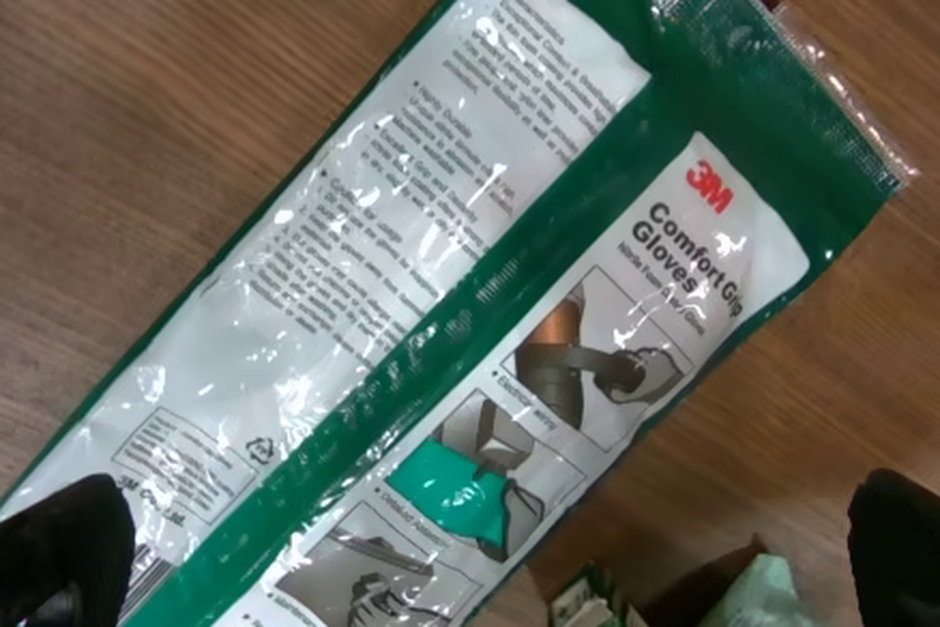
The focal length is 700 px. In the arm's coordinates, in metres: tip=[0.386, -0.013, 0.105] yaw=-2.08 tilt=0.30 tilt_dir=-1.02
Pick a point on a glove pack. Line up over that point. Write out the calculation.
Glove pack: at (451, 353)
Spot straight below the gripper: (440, 318)
Error right in the image ≈ 0.003 m
Error up in the image ≈ -0.010 m
Image right, in the arm's axes = (cos(yaw), sin(yaw)) = (cos(-2.08), sin(-2.08)) = (-0.487, -0.873)
Image up, in the arm's axes = (-sin(yaw), cos(yaw)) = (0.873, -0.487)
Move = error right × image right + error up × image up = 0.003 × (-0.487, -0.873) + (-0.010) × (0.873, -0.487) = (-0.010, 0.002) m
New position = tip + move = (0.386, -0.013) + (-0.010, 0.002) = (0.376, -0.011) m
Distance to move = √((-0.010)² + 0.002²) = 0.010 m
Lined up already (within 0.02 m)? 0.010 < 0.02, so yes
